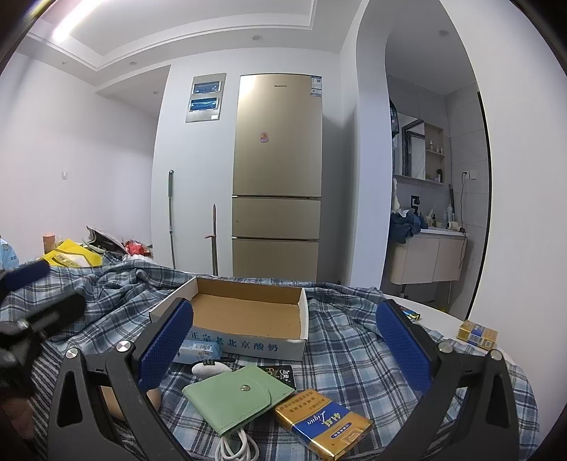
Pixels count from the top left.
Operator: How much further from the camera does point (221,118) appear to be than the blue tissue pack at (200,349)? In centimeters, please.
Robot: Approximately 140.9 cm
Operator: how much farther is the empty cardboard box at (248,315) compared to the green snap pouch at (237,396)
In centimeters, please.
Robot: Approximately 22.0 cm
Operator: I'm trying to figure out if the blue plaid cloth at (347,354) or the gold-and-blue pack at (324,421) is closer to the camera. Which?
Robot: The gold-and-blue pack
Operator: Which one is farther, camera-wise: point (372,353) or point (396,405)?
Robot: Point (372,353)
Operator: So how far is the blue tissue pack at (200,349) from the gold-and-blue pack at (324,421)? In centimeters, please.
Robot: Approximately 16.9 cm
Operator: How far is point (133,203) from where the picture was taken? In centimeters, please.
Robot: Approximately 279.8 cm
Operator: What's the distance from my viewpoint to point (338,125)? In centimeters, please.
Robot: Approximately 165.1 cm
Operator: distance from camera to point (378,338)? In centimeters, please.
Robot: Approximately 30.6 cm
